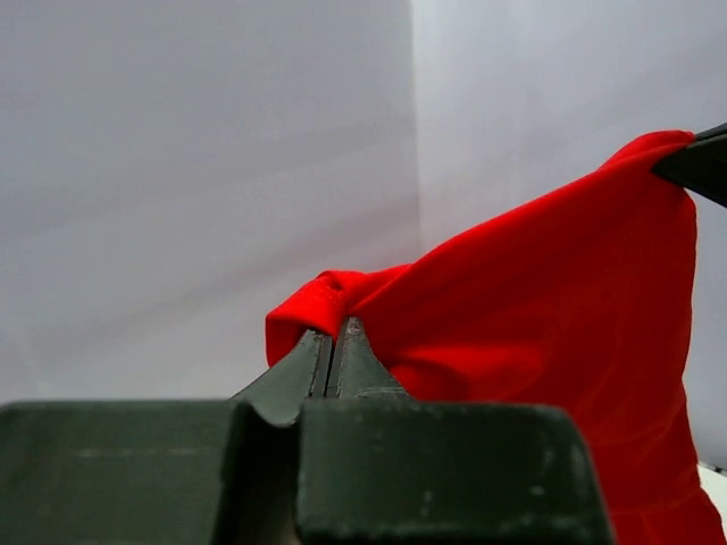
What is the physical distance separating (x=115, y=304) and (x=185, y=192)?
0.661 feet

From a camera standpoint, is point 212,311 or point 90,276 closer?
point 90,276

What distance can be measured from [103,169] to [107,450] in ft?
2.254

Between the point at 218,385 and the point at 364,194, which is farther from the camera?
the point at 364,194

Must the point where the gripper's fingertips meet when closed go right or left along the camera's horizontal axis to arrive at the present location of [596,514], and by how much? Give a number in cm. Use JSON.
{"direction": "right", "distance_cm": 2.2}

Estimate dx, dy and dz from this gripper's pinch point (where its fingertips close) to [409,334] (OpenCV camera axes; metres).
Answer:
(0.026, 0.005, 0.019)

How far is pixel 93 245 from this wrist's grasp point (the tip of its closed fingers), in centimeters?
60.3

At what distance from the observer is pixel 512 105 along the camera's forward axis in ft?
2.762

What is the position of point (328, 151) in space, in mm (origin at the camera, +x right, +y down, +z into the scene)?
(-51, -245, 873)

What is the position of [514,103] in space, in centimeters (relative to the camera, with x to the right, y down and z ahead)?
(30.1, -32.8, 83.9)

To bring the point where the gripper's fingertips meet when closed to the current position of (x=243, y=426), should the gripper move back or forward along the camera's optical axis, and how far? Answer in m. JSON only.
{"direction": "back", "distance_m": 0.108}

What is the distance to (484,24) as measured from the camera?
0.828 metres

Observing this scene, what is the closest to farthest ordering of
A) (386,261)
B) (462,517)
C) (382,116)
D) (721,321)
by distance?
(462,517)
(721,321)
(382,116)
(386,261)

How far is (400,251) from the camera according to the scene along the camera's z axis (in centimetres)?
109.3

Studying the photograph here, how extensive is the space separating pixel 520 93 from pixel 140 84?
64.7 centimetres

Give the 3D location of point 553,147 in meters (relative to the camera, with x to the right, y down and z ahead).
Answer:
(0.365, -0.238, 0.813)

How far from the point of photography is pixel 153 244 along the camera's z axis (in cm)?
68.4

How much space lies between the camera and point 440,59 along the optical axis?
920mm

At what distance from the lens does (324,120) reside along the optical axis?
33.42 inches

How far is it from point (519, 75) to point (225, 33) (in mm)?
520

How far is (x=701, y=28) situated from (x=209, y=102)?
28.03 inches

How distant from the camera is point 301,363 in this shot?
10.0cm

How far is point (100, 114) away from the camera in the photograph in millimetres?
595

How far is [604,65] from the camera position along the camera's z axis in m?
0.709

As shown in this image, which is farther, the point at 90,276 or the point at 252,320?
the point at 252,320

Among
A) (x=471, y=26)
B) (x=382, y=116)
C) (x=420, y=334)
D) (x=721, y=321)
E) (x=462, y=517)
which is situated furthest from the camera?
(x=382, y=116)

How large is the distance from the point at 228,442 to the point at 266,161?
2.588 feet
